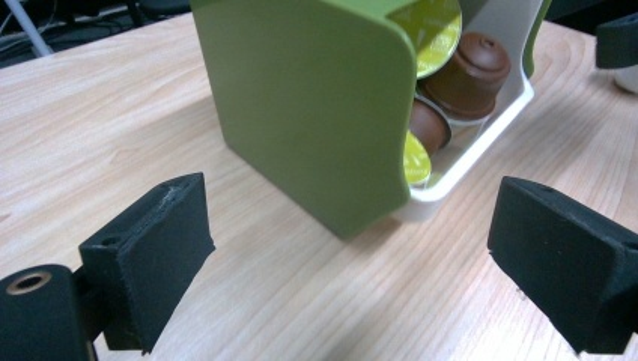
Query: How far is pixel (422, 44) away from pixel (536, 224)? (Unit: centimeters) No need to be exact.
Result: 14 centimeters
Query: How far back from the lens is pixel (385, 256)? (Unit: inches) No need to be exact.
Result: 7 inches
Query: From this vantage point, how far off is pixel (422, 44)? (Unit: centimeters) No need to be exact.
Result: 18 centimeters
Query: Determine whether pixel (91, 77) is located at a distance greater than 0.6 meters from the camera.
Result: no
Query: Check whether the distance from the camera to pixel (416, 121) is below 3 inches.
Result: no
